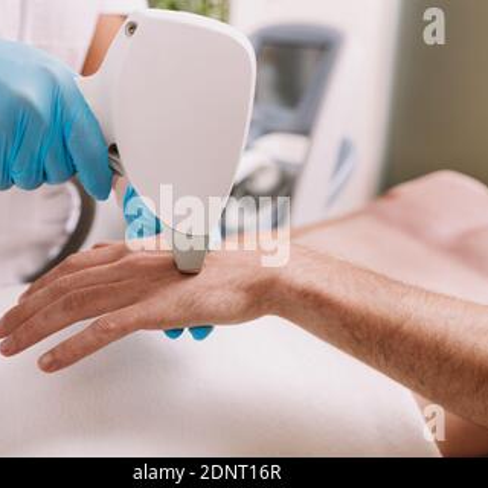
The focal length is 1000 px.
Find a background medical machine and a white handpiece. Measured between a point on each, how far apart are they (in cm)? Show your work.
Background medical machine: at (282, 119), depth ~ 178.8 cm
White handpiece: at (177, 116), depth ~ 68.2 cm
Gap across the image ~ 20.7 cm
Depth gap = 178.8 - 68.2 = 110.6 cm
Total distance = sqrt(gap across the image**2 + depth gap**2) = sqrt(20.7**2 + 110.6**2) = 112.5 cm
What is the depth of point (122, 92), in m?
0.709
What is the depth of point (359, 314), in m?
0.840
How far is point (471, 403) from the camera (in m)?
0.806
